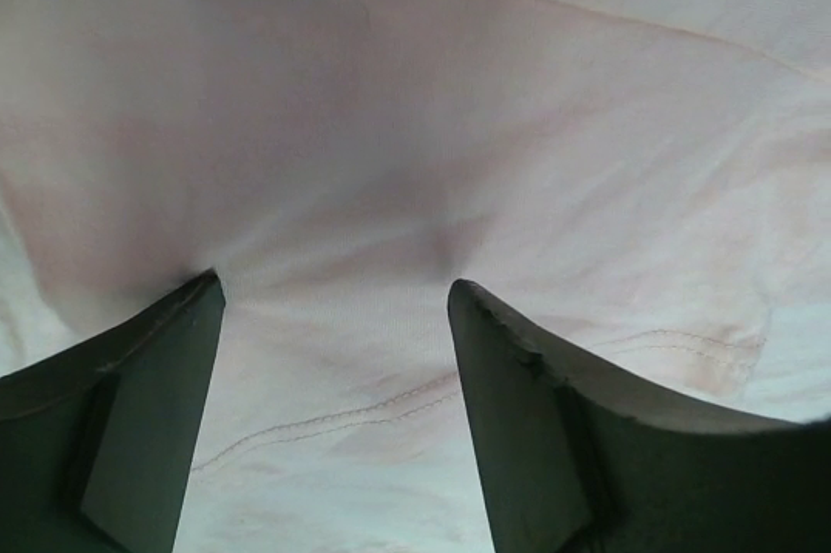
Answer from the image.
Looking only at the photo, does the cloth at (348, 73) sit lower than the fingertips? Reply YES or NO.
NO
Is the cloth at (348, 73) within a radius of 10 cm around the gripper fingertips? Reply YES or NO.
YES
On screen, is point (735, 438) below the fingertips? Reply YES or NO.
YES
